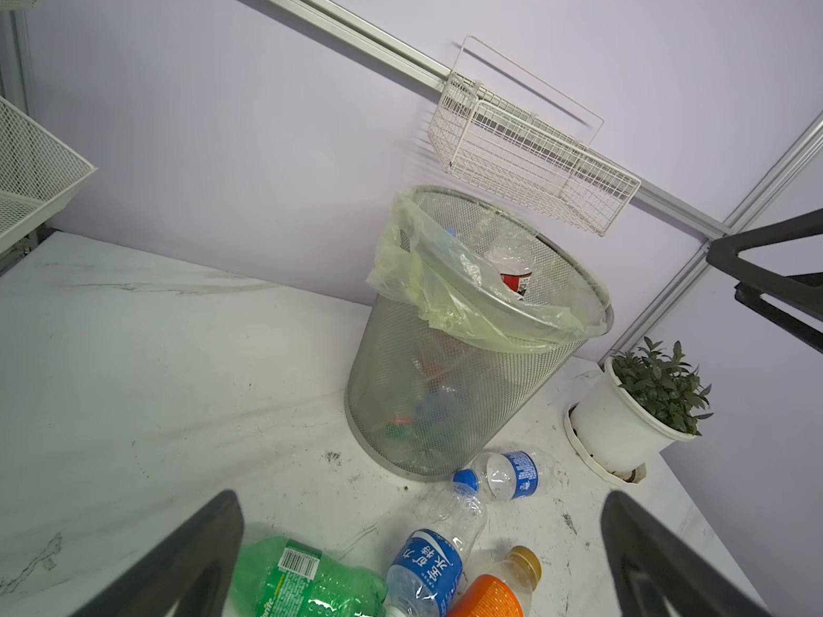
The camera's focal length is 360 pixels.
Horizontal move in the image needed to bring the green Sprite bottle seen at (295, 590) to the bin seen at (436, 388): right.
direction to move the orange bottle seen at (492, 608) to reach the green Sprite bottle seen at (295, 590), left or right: left
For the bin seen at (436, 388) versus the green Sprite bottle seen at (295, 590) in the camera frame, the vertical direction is up.
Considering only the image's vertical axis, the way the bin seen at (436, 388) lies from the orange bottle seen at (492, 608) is up.
